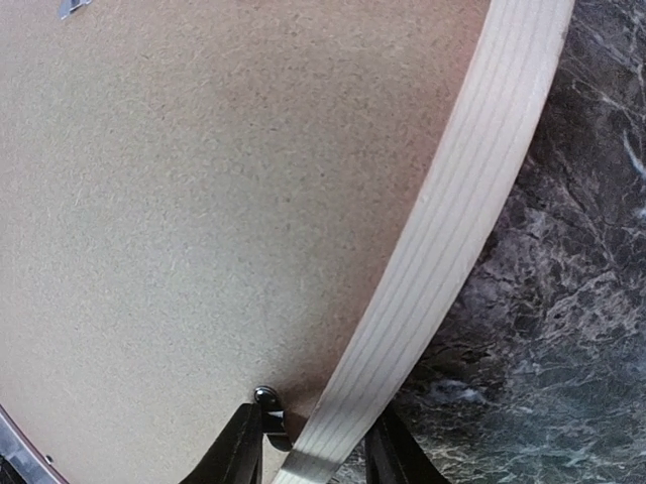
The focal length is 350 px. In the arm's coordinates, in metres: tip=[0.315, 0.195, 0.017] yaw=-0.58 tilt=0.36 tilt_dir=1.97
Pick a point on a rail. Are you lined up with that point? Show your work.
Rail: at (454, 222)
Spot straight below the gripper: (315, 417)
Gap right in the image ≈ 0.031 m
Gap up in the image ≈ 0.061 m
Image right, in the arm's axes = (cos(yaw), sin(yaw)) = (cos(-0.58), sin(-0.58)) = (0.836, -0.548)
Image up, in the arm's axes = (-sin(yaw), cos(yaw)) = (0.548, 0.836)
Move = gap right × image right + gap up × image up = 0.031 × (0.836, -0.548) + 0.061 × (0.548, 0.836) = (0.059, 0.034) m
Goal = tip + move = (0.315, 0.195) + (0.059, 0.034) = (0.374, 0.229) m
Length of the move = √(0.059² + 0.034²) = 0.068 m
Lined up (within 0.02 m)? 0.068 ≥ 0.02, so no
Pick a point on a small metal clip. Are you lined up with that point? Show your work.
Small metal clip: at (271, 402)
Spot straight below the gripper: (315, 417)
Gap right in the image ≈ -0.016 m
Gap up in the image ≈ -0.001 m
Image right, in the arm's axes = (cos(yaw), sin(yaw)) = (cos(-0.58), sin(-0.58)) = (0.836, -0.548)
Image up, in the arm's axes = (-sin(yaw), cos(yaw)) = (0.548, 0.836)
Move = gap right × image right + gap up × image up = -0.016 × (0.836, -0.548) + (-0.001) × (0.548, 0.836) = (-0.014, 0.008) m
Goal = tip + move = (0.315, 0.195) + (-0.014, 0.008) = (0.301, 0.203) m
Length of the move = √((-0.014)² + 0.008²) = 0.016 m
Lined up (within 0.02 m)? 0.016 < 0.02, so yes
